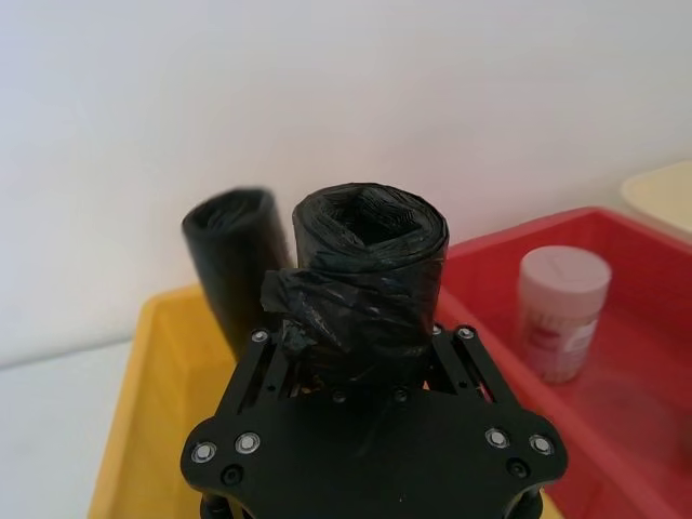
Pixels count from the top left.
Tell me the distance from the camera to pixel (x=160, y=55). I need it in mm. About 252mm.
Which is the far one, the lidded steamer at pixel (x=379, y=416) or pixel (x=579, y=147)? I can't spot any lidded steamer.
Give a pixel on any garbage bag, and its distance along the optical axis in mm. (x=370, y=265), 109mm
